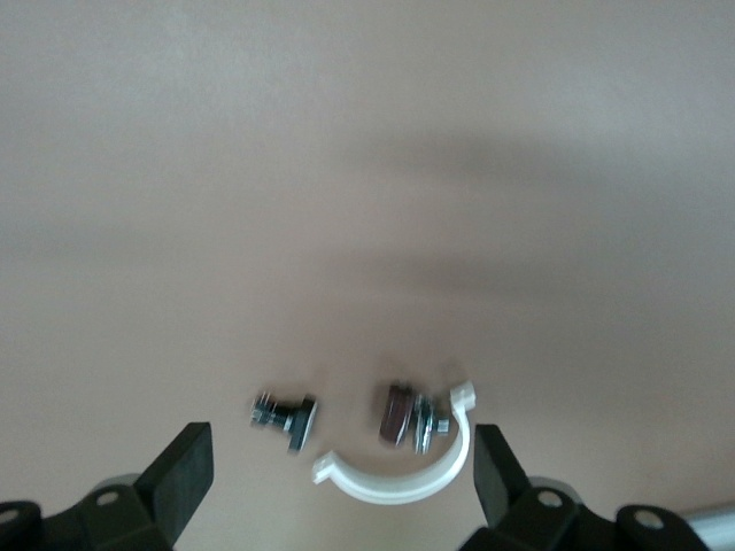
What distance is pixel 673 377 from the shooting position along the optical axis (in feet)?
1.582

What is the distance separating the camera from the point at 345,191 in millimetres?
398

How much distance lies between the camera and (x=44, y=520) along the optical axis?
102 millimetres

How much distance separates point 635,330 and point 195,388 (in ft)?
1.519

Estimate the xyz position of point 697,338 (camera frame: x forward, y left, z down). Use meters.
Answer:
(0.466, -0.345, 0.061)

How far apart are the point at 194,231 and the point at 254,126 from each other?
110 millimetres

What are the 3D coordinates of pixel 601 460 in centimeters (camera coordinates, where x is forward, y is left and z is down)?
(52.0, -27.1, 21.3)

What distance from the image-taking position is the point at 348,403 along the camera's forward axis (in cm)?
47.9

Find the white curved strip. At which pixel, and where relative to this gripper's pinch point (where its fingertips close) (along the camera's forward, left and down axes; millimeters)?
[402,481], offset (351, -47, 172)

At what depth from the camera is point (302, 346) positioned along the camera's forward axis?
452 millimetres

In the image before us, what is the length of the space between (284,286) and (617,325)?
34.1 cm

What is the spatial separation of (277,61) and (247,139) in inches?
2.66

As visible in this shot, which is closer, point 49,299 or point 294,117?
point 294,117

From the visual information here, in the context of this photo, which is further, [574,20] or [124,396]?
[124,396]

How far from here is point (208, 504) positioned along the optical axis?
0.523 m

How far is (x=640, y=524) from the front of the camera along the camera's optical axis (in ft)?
0.311

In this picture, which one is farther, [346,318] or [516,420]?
[516,420]

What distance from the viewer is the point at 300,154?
385mm
